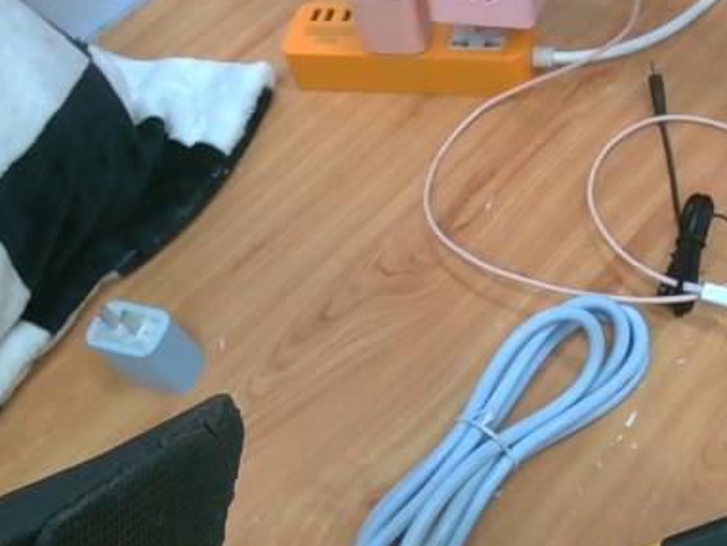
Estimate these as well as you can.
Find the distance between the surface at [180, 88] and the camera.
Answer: about 21.8 inches
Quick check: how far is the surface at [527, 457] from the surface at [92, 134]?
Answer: about 11.6 inches
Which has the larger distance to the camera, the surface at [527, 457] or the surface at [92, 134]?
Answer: the surface at [92, 134]
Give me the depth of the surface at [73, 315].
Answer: about 19.0 inches
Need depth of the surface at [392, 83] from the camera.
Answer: about 20.6 inches
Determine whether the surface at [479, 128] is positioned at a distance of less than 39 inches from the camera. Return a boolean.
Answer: true
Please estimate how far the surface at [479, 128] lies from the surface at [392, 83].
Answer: about 2.7 inches
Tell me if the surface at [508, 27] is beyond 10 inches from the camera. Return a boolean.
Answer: true
